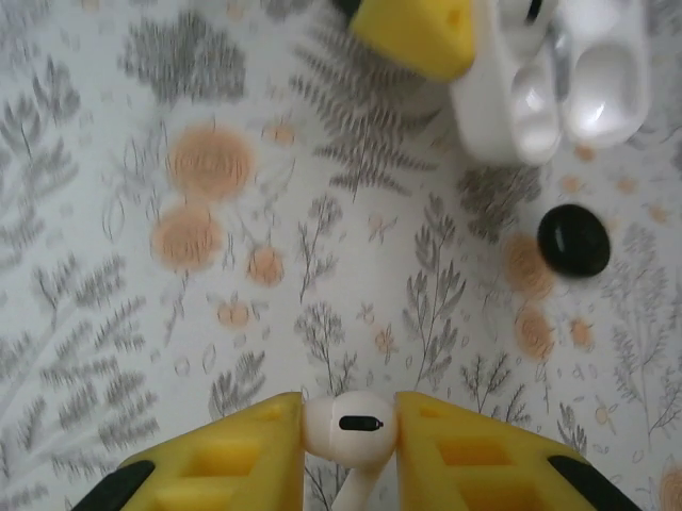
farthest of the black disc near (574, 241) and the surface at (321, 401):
the black disc near (574, 241)
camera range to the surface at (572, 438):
23.5 centimetres
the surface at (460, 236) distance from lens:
24.5 centimetres
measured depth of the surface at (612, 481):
23.6 centimetres
